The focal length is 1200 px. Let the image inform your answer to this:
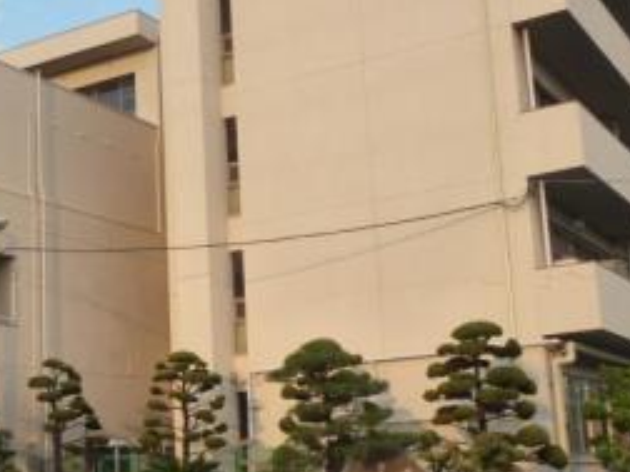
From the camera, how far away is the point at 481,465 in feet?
66.8

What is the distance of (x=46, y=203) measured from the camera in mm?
29684

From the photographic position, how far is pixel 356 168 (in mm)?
27419

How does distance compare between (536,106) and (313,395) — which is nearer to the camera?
(313,395)

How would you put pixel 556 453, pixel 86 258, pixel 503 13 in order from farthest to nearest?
1. pixel 86 258
2. pixel 503 13
3. pixel 556 453

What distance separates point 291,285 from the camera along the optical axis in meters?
27.8

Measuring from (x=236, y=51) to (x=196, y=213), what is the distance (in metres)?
4.20

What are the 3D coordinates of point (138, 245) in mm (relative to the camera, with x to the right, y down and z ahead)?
(-4935, 275, 33181)

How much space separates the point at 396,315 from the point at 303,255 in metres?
2.69

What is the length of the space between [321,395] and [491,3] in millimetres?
9540

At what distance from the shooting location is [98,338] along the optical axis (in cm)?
3094

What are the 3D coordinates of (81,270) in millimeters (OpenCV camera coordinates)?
(-6074, 904, 30657)

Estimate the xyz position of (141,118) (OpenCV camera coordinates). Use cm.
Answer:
(-504, -341, 3448)

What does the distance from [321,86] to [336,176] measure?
221cm

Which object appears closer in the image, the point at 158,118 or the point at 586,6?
the point at 586,6

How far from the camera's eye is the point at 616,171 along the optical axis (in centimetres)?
2688

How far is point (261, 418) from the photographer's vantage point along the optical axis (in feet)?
89.7

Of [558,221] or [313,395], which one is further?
[558,221]

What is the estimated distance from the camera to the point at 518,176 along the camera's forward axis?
25367mm

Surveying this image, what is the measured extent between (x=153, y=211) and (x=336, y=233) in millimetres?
8366

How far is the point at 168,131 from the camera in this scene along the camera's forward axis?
29.0m

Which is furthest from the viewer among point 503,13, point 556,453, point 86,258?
point 86,258

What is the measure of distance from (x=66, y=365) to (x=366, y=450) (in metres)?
8.42
